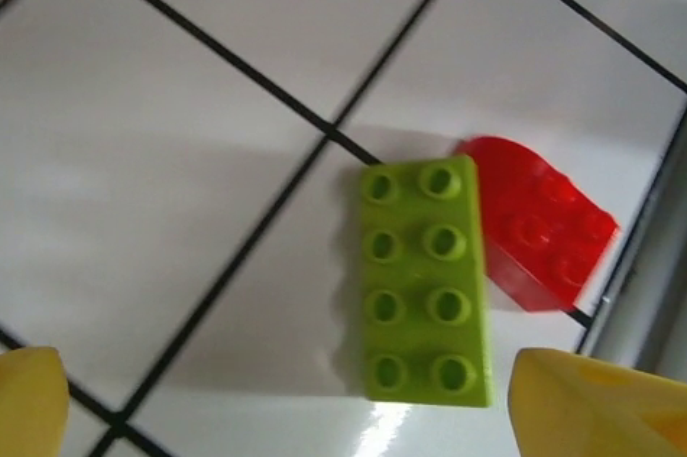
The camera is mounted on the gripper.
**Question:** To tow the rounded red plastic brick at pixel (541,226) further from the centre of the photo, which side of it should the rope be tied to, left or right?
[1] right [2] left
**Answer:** [1]

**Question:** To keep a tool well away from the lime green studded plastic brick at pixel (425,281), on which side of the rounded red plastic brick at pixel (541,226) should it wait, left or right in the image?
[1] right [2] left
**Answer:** [1]

